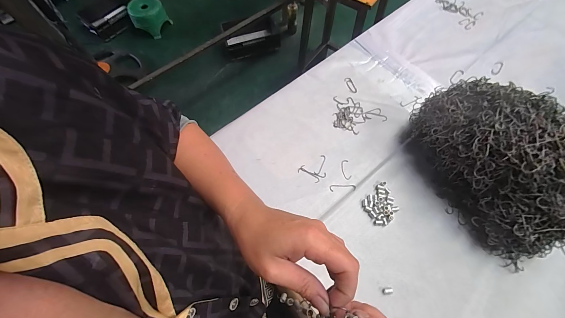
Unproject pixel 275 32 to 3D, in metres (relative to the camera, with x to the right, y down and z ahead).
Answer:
(-0.046, -0.833, 1.689)

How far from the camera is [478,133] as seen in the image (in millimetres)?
365

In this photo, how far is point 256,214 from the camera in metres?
0.235

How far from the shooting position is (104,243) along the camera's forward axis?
17.4 centimetres

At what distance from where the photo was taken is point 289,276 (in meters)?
0.212

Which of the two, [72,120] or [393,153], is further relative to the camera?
[393,153]

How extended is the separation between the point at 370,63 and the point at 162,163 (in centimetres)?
51.0

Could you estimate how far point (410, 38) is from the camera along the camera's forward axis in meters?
0.615

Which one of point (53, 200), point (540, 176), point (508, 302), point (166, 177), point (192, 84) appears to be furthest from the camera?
point (192, 84)

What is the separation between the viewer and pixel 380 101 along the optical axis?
1.753ft

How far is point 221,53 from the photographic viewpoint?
1.597 meters

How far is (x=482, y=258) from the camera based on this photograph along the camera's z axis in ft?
1.322

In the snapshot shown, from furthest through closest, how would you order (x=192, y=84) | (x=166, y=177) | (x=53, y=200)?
(x=192, y=84)
(x=166, y=177)
(x=53, y=200)

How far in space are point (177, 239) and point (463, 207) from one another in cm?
44.0

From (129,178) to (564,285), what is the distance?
59.9 cm

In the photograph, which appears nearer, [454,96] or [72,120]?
[72,120]

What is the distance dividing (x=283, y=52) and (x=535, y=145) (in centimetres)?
152.7

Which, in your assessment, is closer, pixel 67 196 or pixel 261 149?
pixel 67 196

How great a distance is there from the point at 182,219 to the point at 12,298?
12.5cm

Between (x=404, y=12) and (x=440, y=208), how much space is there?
1.671 feet

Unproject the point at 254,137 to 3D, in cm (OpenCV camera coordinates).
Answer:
(-5.3, -4.2, 49.5)

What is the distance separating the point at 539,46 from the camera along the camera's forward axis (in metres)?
0.595

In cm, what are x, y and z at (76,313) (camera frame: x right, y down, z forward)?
(-14.4, 10.8, 17.9)
